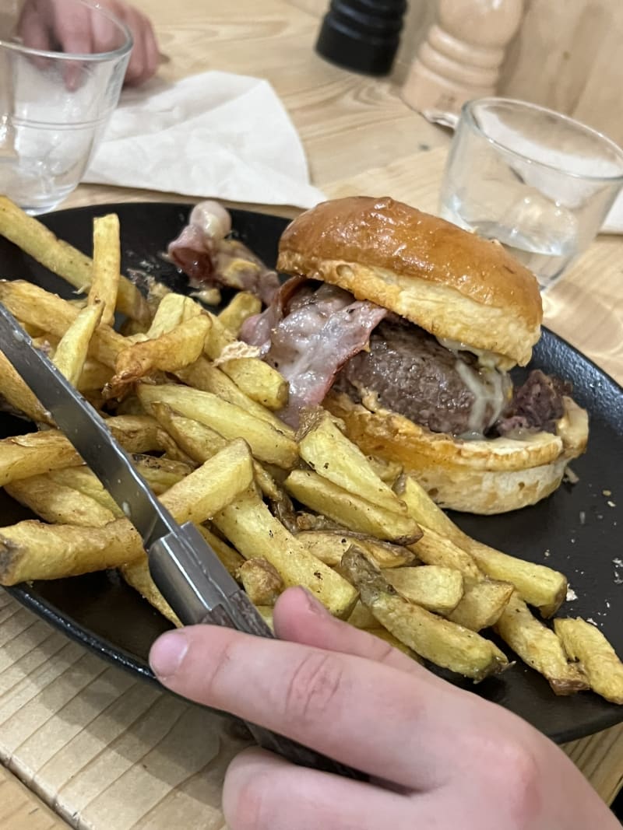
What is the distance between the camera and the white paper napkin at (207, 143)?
64.3 cm
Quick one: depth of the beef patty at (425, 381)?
46.5 cm
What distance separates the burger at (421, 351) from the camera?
46.9 cm
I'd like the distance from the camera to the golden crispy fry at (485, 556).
41.4 cm
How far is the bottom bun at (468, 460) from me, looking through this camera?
46.5 cm
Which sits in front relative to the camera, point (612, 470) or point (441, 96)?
Point (612, 470)
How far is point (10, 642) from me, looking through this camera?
37.6 cm
